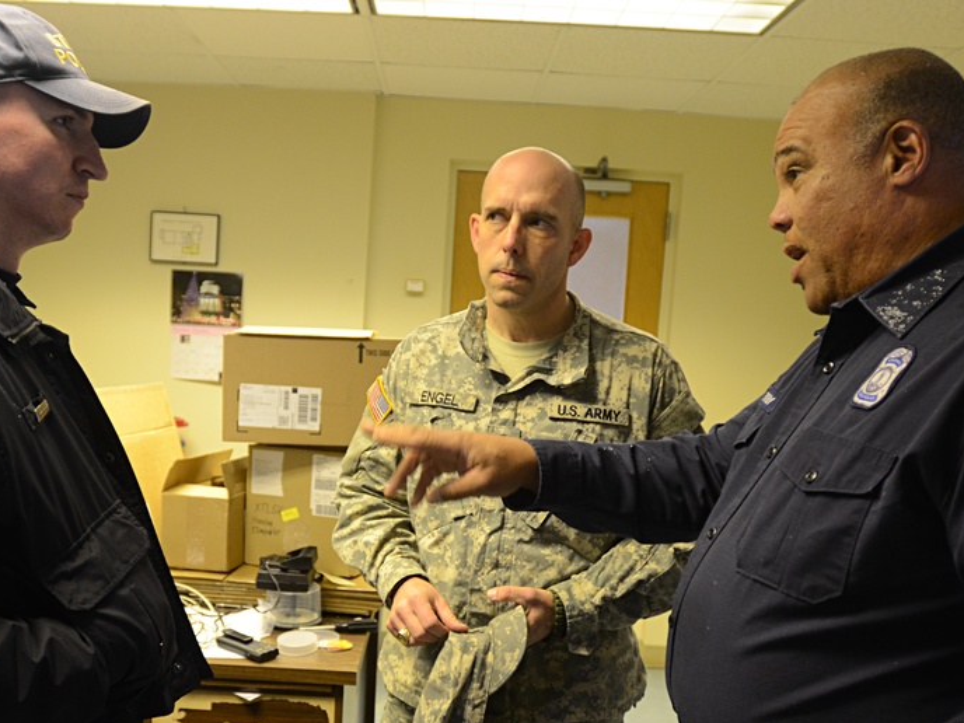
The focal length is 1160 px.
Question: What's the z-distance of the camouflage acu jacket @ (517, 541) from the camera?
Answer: 85.3 in

